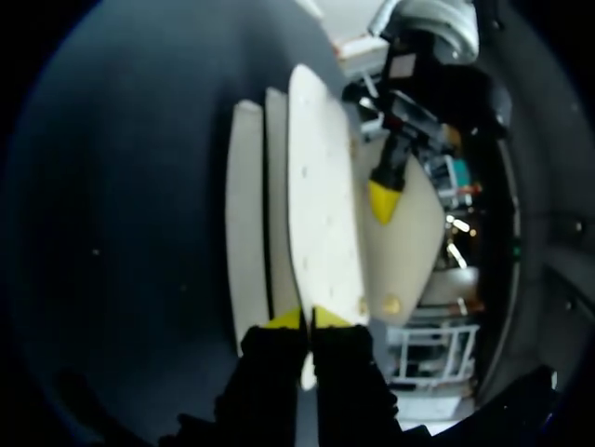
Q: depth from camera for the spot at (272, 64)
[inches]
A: about 7.3 in
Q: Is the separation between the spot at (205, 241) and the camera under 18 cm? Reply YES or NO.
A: YES
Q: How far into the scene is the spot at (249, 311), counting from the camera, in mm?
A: about 128 mm
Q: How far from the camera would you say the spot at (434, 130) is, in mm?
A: about 126 mm
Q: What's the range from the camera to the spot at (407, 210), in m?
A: about 0.152 m
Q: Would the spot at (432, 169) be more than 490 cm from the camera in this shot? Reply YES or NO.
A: NO
